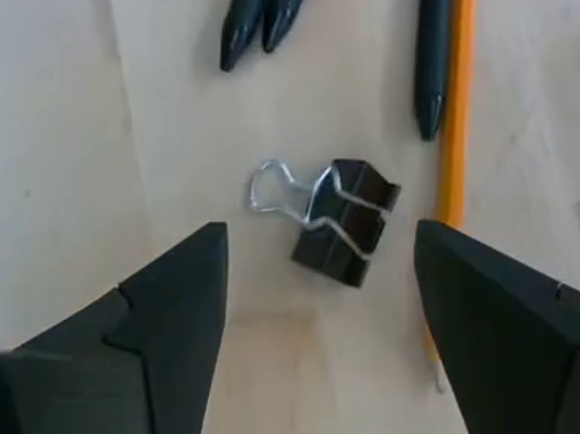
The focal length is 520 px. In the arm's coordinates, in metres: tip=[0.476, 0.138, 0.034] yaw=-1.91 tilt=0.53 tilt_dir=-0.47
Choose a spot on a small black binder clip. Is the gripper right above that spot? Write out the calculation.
Small black binder clip: at (338, 222)
Spot straight below the gripper: (314, 250)
Gap right in the picture ≈ 0.006 m
Gap up in the picture ≈ 0.007 m
Picture right, in the arm's axes = (cos(yaw), sin(yaw)) = (cos(-1.91), sin(-1.91)) = (-0.333, -0.943)
Picture up, in the arm's axes = (-sin(yaw), cos(yaw)) = (0.943, -0.333)
Move = gap right * picture right + gap up * picture up = 0.006 * (-0.333, -0.943) + 0.007 * (0.943, -0.333) = (0.005, -0.008) m
New position = tip + move = (0.476, 0.138) + (0.005, -0.008) = (0.481, 0.130) m
Distance to move = sqrt(0.005^2 + (-0.008)^2) = 0.009 m
Lined up (within 0.02 m)? 0.009 < 0.02, so yes
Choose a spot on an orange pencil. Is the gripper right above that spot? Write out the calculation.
Orange pencil: at (460, 68)
Spot straight below the gripper: (314, 250)
Gap right in the picture ≈ 0.047 m
Gap up in the picture ≈ 0.056 m
Picture right, in the arm's axes = (cos(yaw), sin(yaw)) = (cos(-1.91), sin(-1.91)) = (-0.333, -0.943)
Picture up, in the arm's axes = (-sin(yaw), cos(yaw)) = (0.943, -0.333)
Move = gap right * picture right + gap up * picture up = 0.047 * (-0.333, -0.943) + 0.056 * (0.943, -0.333) = (0.037, -0.063) m
New position = tip + move = (0.476, 0.138) + (0.037, -0.063) = (0.513, 0.075) m
Distance to move = sqrt(0.037^2 + (-0.063)^2) = 0.073 m
Lined up (within 0.02 m)? 0.073 >= 0.02, so no
